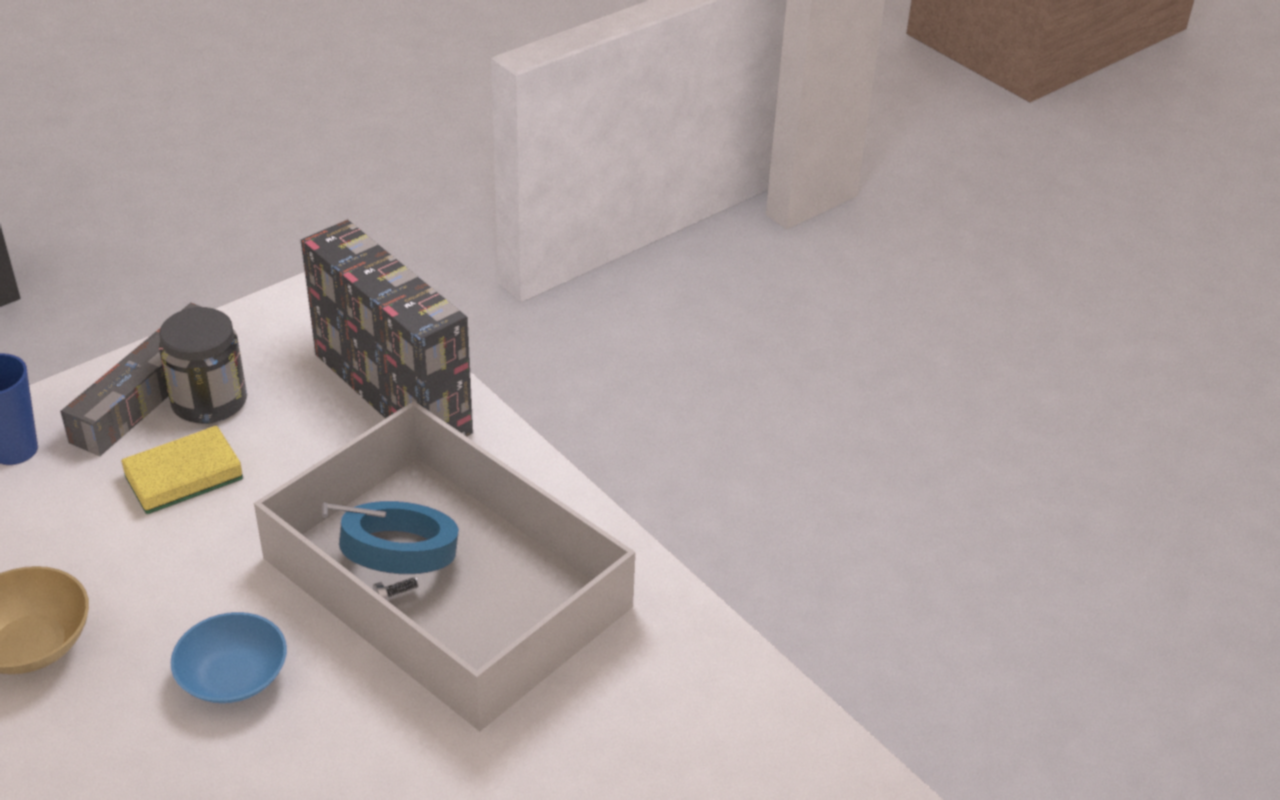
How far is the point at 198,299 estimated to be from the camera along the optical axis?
285.3 centimetres

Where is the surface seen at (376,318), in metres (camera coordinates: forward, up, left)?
(1.655, 0.082, 0.264)

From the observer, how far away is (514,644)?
4.671 feet

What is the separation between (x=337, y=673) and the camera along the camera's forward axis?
1489 mm

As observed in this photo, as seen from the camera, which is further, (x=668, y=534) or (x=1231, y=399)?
(x=1231, y=399)

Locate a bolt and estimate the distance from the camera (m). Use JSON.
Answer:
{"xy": [395, 587], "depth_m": 1.543}

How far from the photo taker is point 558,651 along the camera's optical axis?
4.878 feet

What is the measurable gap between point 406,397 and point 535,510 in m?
0.198

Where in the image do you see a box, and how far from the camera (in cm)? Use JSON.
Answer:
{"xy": [386, 328], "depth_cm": 164.6}

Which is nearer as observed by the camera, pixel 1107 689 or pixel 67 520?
pixel 67 520

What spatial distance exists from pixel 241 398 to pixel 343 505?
190mm

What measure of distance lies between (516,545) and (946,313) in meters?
1.466

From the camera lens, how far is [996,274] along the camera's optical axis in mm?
2979

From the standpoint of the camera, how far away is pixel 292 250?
9.737 feet

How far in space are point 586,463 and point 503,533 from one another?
955mm

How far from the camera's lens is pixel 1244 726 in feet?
7.313

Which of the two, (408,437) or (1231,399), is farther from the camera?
(1231,399)

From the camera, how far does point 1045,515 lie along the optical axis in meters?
2.520

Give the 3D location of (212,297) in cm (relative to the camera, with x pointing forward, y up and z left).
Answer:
(285.9, 17.7, 73.9)
